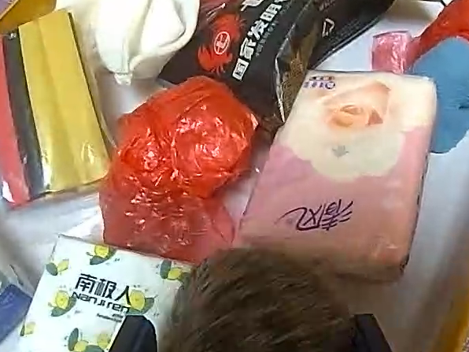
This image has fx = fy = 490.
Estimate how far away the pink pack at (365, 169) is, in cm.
16.8
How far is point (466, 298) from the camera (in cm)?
12.9
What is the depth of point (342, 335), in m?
0.104
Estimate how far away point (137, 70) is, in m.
0.200
